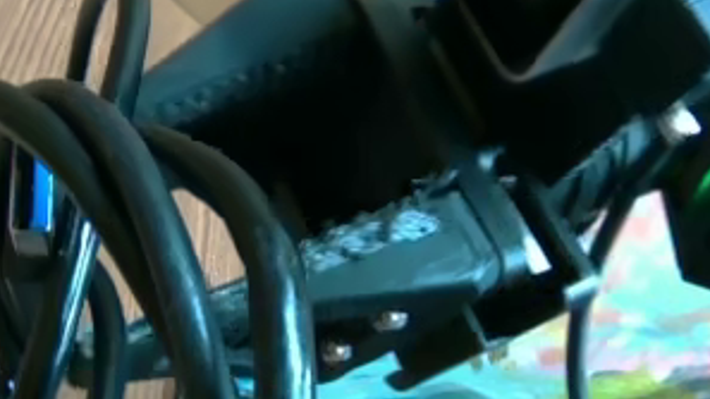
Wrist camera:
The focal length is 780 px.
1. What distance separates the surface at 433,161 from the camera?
16.2cm
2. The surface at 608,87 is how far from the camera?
14.8cm
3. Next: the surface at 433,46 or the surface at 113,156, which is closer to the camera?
the surface at 113,156
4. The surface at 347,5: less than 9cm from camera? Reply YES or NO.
NO
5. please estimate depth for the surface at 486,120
17.1cm
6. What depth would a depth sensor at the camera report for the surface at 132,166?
7.5cm
